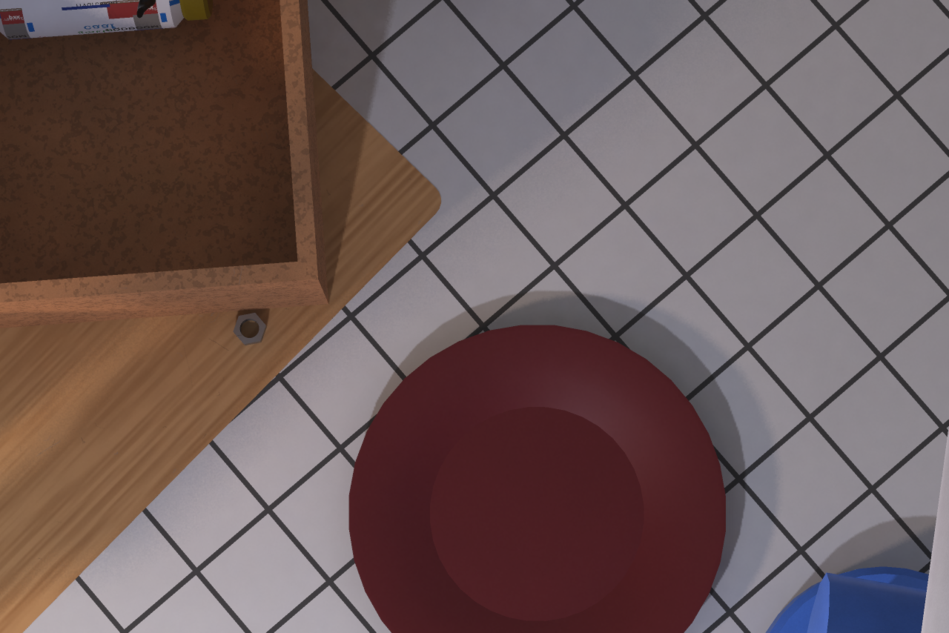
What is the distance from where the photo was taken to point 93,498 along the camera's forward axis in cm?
179.6

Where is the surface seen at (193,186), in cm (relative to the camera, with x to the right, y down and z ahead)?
(-15.7, -7.2, 181.1)

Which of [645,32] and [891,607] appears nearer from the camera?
[891,607]

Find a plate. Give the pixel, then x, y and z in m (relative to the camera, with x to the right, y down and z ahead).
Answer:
[537, 492], at (0.035, 0.097, 1.793)

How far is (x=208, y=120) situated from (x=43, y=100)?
0.093 m

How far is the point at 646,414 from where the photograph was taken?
5.870ft

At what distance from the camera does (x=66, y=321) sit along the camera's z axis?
179.6 cm

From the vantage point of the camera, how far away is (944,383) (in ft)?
5.915

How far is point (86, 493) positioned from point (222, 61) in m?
0.252

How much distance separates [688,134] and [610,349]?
131 millimetres

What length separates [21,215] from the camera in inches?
71.25

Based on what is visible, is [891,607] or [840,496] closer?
[891,607]

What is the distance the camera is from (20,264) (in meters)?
1.807

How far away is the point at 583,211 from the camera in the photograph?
1.813 m

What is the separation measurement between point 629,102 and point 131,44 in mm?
280

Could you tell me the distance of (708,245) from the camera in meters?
1.811

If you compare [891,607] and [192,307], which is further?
[192,307]

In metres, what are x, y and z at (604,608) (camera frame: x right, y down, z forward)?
(0.071, 0.160, 1.784)
